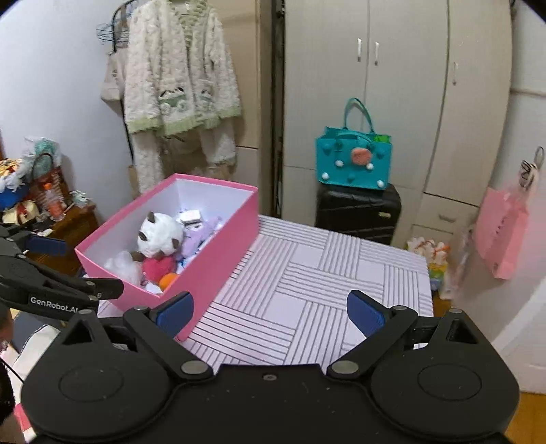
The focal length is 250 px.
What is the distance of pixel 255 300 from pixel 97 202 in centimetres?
140.5

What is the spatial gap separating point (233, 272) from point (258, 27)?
1.16 m

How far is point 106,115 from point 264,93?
93.5cm

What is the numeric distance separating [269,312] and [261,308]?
0.049ft

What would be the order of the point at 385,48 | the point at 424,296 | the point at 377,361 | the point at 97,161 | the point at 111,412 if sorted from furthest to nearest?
1. the point at 97,161
2. the point at 385,48
3. the point at 424,296
4. the point at 377,361
5. the point at 111,412

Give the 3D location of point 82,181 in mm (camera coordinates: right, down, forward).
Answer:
(-1081, -318, 1157)

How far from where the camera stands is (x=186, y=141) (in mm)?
1381

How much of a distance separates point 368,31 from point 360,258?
929mm

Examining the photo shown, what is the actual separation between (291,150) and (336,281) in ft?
2.84

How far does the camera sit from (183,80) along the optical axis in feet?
2.77

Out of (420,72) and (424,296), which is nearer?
(424,296)

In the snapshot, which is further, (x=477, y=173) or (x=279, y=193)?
(x=279, y=193)

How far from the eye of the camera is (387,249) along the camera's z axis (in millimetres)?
503

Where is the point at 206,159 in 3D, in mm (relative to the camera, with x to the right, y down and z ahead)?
(-341, -423, 1316)

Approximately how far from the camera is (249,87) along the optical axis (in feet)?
3.69

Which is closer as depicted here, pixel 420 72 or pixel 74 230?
pixel 420 72

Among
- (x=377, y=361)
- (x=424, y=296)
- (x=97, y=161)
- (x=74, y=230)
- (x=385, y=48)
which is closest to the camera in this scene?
(x=377, y=361)

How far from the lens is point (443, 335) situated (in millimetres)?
61

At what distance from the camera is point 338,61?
84.2 cm

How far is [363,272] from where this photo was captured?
17.69 inches

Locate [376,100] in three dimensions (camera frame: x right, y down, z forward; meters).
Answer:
(0.453, -0.571, 0.892)

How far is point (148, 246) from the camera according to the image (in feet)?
1.29

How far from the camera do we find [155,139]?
36.47 inches
